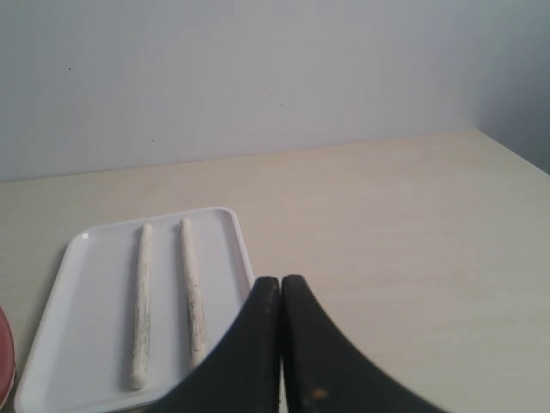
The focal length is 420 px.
Q1. Please determine how far apart point x=192, y=96 and point x=503, y=49 are. Use inches. A rough figure will do. Say it as you would aloud.
A1. nineteen inches

Q2. Which is at a greater distance from the camera, point x=436, y=390 or point x=222, y=80?
A2. point x=222, y=80

Q3. How far off is point x=157, y=363 from whoever took this picture, in inches? A rough figure will do. Say it as you would aloud.
A3. fourteen inches

Q4. How far from the camera would you say point x=192, y=96 is, in inches? A rough figure will do. Say it as you would aloud.
A4. twenty-five inches

Q5. Please report the distance between the lens and point x=39, y=151. Use inches. A rough figure will do. Say it as you would aloud.
A5. twenty-five inches

